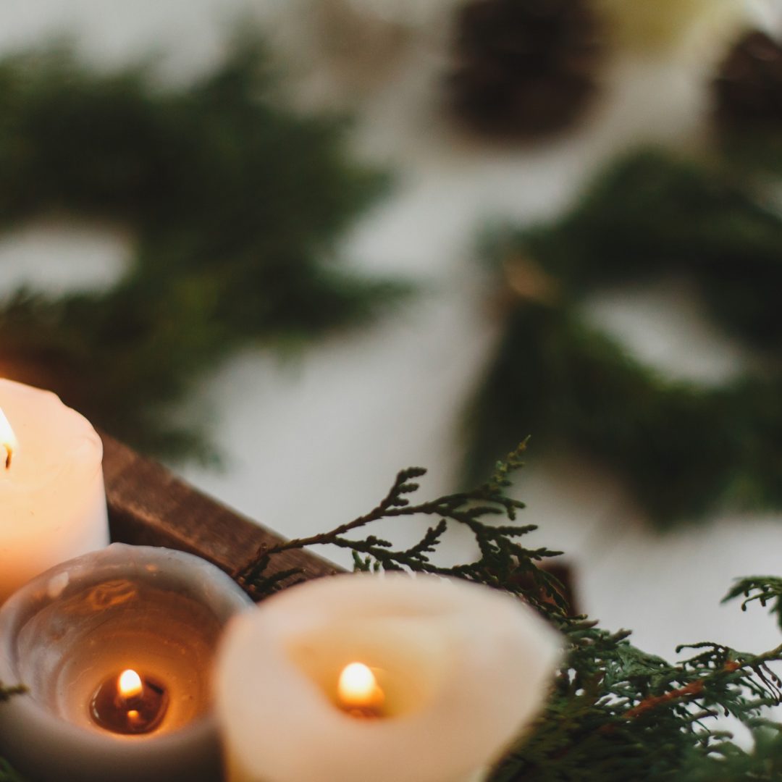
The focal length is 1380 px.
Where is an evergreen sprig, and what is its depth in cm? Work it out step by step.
Position in the image: (418, 558)
Opposite edges: (234, 575), (556, 551)
Apparent size = sqrt((556 - 234)^2 + (575 - 551)^2) = 323 px
Physical size ≈ 8.5 cm
Depth = focal length * physical size / apparent size = 1380 * 8.5 / 323 = 36.3 cm
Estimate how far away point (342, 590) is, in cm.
26.6
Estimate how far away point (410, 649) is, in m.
0.273
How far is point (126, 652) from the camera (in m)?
0.359
